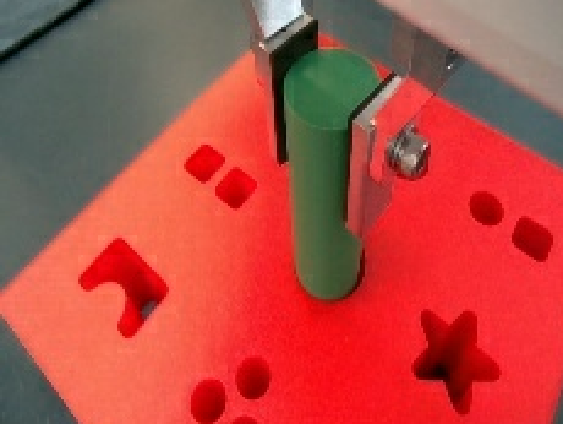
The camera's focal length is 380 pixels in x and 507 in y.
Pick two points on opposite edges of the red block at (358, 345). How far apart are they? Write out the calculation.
Real size: about 24.6 cm
Opposite edges: (43, 253), (557, 404)
Size in the image = sqrt((557 - 43)^2 + (404 - 253)^2) = 536 px
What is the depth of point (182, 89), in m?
0.324
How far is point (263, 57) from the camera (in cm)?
12.7
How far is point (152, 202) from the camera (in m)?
0.207
